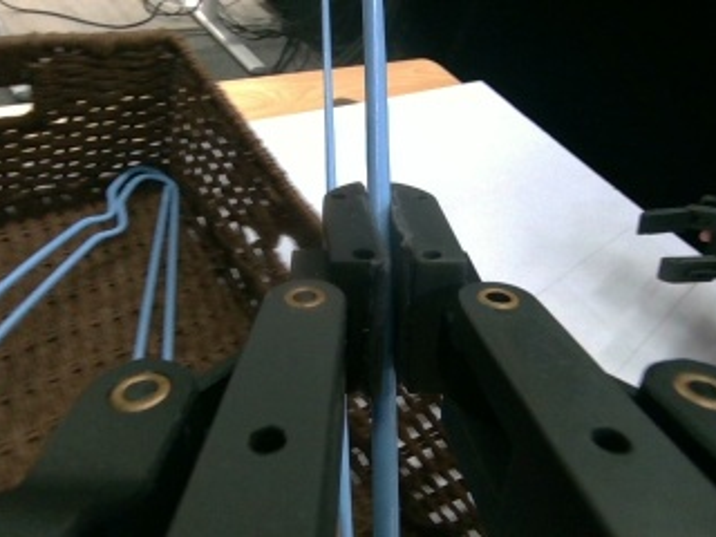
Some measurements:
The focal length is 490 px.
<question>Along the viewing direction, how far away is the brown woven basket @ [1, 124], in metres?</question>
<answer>It's roughly 0.282 metres from the lens.</answer>
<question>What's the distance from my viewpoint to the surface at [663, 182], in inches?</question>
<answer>Close to 42.4 inches.</answer>
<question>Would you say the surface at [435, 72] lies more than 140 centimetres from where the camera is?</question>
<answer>no</answer>
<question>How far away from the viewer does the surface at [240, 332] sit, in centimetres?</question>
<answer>Roughly 32.0 centimetres.</answer>
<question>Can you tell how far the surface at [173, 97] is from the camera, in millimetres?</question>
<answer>Estimated at 333 millimetres.</answer>
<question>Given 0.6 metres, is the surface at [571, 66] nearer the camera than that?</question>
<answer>no</answer>
